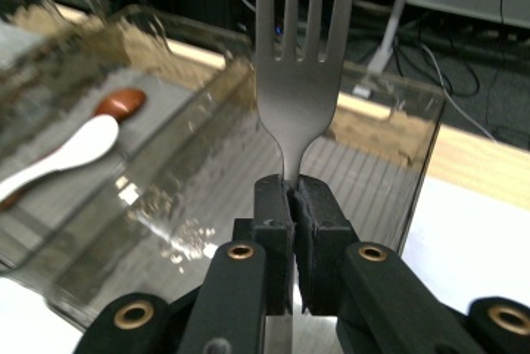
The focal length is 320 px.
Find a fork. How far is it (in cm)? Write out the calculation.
Pixel: (298, 80)
Edge pixels: (256, 94), (337, 94)
Span in the image = 337 - 256 = 81 px
Real span ~ 2.1 cm
Distance from the camera = focal length * real span / span in the image = 320 * 2.1 / 81 = 8.3 cm
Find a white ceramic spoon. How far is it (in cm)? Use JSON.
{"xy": [90, 143], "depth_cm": 30.3}
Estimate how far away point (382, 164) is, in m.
0.298
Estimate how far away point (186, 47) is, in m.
0.347
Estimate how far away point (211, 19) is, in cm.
131.6
